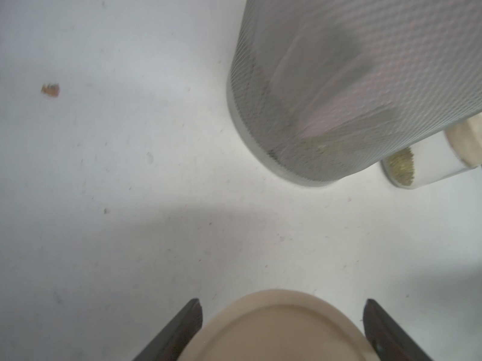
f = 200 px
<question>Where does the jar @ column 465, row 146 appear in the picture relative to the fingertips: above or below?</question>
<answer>Above.</answer>
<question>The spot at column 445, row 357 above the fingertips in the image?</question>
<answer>No.</answer>
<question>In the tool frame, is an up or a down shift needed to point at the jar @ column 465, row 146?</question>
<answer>Up.</answer>
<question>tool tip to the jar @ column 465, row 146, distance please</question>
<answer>Approx. 10.5 in.</answer>
